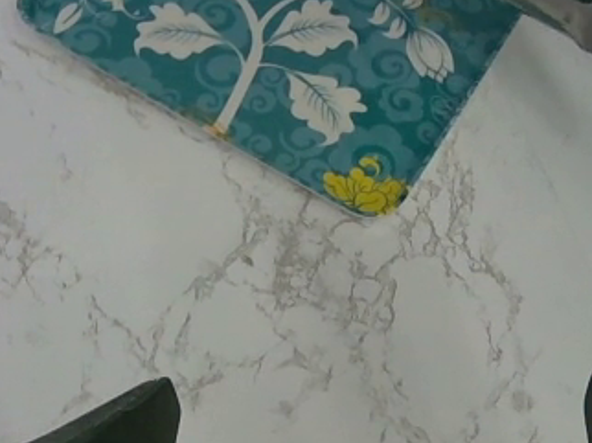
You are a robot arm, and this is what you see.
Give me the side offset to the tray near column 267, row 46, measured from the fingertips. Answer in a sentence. The off-center distance of the tray near column 267, row 46 from the gripper centerline is 73 millimetres left.
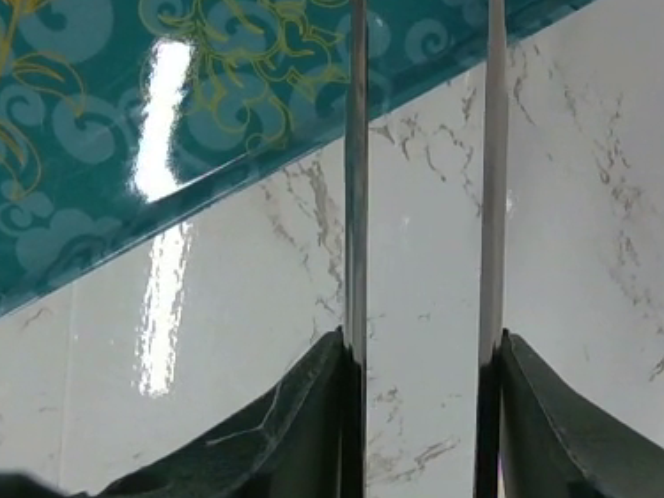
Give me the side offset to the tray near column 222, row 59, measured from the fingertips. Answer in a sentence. The off-center distance of the tray near column 222, row 59 from the gripper centerline is 60 millimetres left.
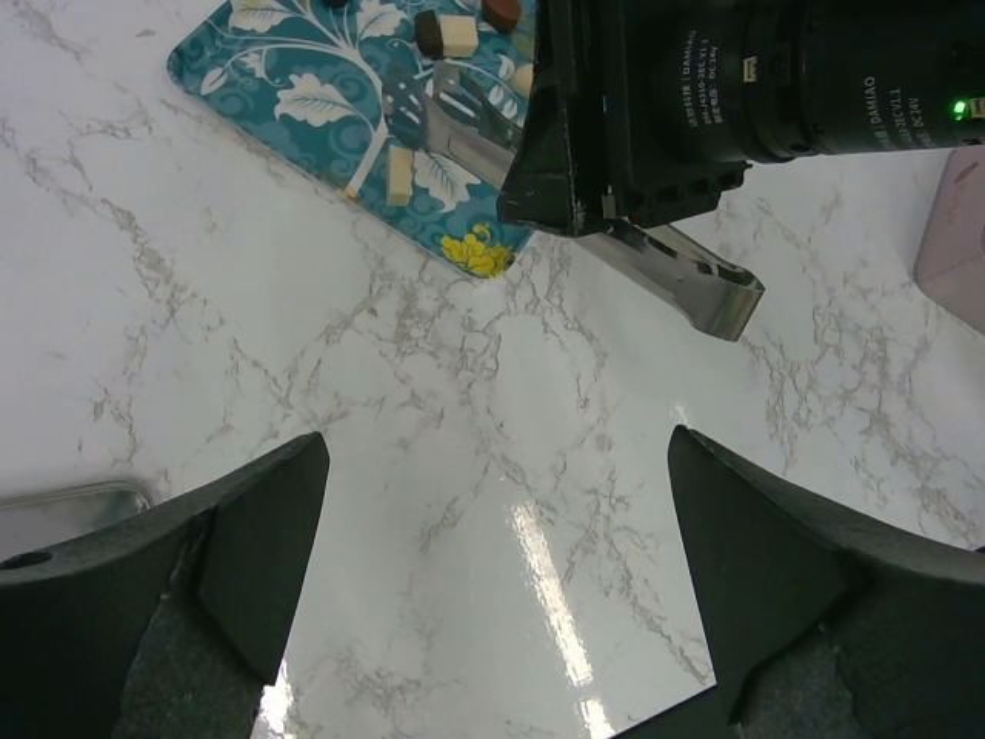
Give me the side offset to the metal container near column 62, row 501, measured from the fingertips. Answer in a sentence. The off-center distance of the metal container near column 62, row 501 from the gripper centerline is 235 millimetres left.
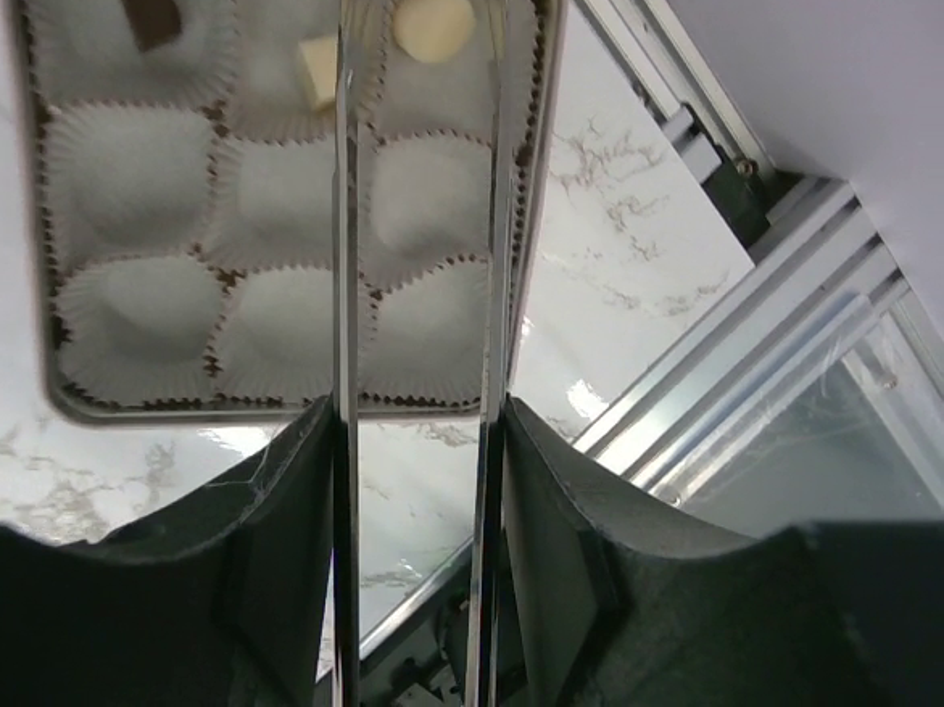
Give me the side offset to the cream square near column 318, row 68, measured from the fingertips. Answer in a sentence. The off-center distance of the cream square near column 318, row 68 from the gripper centerline is 35 millimetres left.
